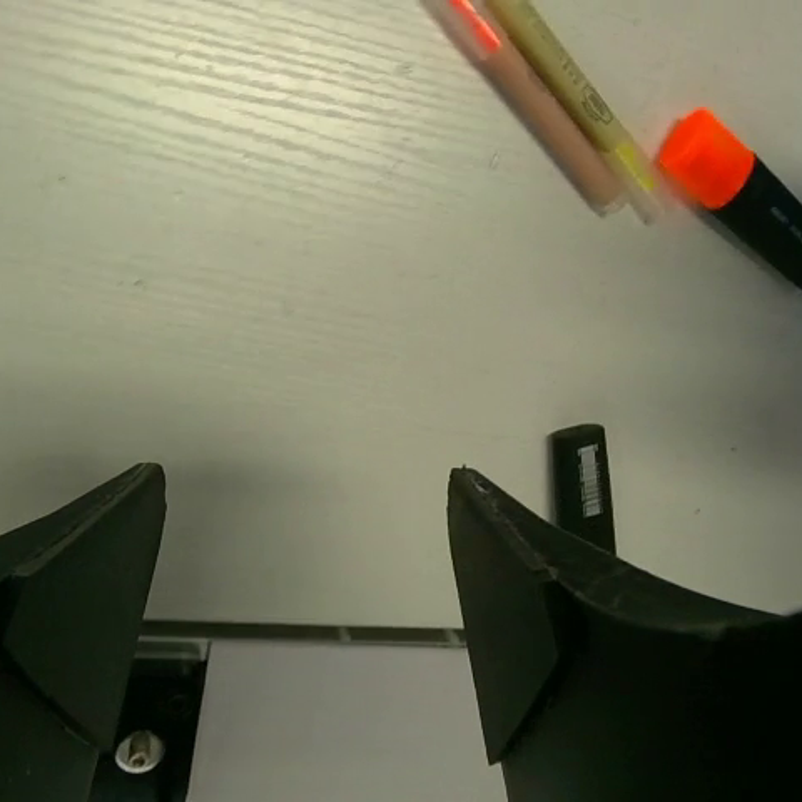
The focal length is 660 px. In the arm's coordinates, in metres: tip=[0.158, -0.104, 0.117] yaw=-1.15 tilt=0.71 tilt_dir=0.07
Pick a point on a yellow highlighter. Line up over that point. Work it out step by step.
Yellow highlighter: pixel (560, 65)
Spot straight below the gripper: (234, 391)
Gap right in the image ~ 0.122 m
Gap up in the image ~ 0.118 m
Image right, in the arm's axes = (cos(yaw), sin(yaw)) = (cos(-1.15), sin(-1.15)) = (0.408, -0.913)
Image up, in the arm's axes = (-sin(yaw), cos(yaw)) = (0.913, 0.408)
Move = gap right * image right + gap up * image up = 0.122 * (0.408, -0.913) + 0.118 * (0.913, 0.408) = (0.158, -0.063) m
Goal = tip + move = (0.158, -0.104) + (0.158, -0.063) = (0.316, -0.167) m
Distance to move = sqrt(0.158**2 + (-0.063)**2) = 0.170 m
Already lined up (within 0.02 m)? 0.170 >= 0.02, so no
